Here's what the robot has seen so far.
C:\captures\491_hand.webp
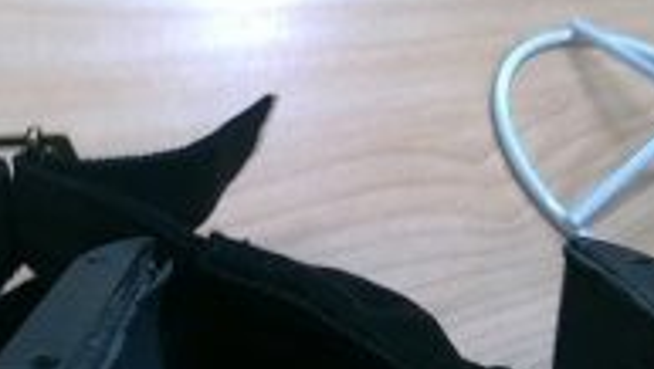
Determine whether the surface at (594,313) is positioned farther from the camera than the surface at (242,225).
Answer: no
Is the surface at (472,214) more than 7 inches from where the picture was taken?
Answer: yes
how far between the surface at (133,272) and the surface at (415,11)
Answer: about 10 inches
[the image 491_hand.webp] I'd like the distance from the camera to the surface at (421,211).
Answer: about 10 inches
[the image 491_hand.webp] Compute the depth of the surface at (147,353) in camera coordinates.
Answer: about 3 inches
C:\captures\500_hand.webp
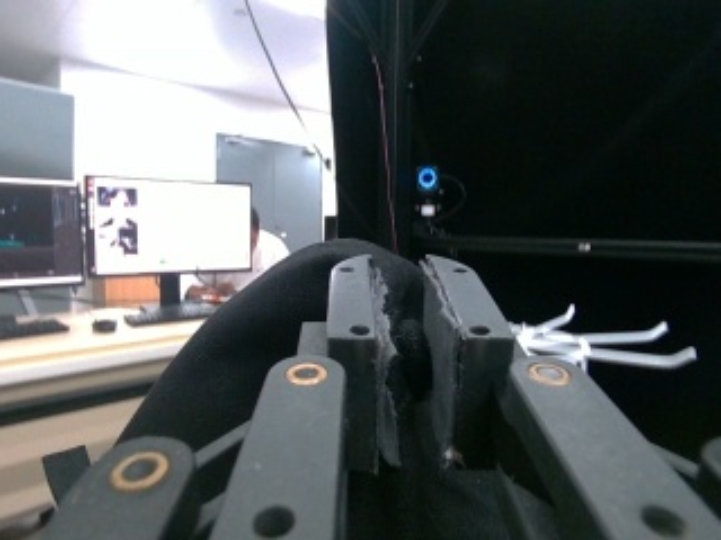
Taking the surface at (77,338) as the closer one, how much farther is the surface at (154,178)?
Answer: about 16 inches
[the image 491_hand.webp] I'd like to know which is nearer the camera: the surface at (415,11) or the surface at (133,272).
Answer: the surface at (133,272)
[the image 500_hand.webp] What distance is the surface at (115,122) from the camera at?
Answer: about 160 inches
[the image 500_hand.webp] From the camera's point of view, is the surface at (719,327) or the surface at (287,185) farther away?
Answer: the surface at (287,185)
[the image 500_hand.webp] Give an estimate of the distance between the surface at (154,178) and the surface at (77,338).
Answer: about 27 inches
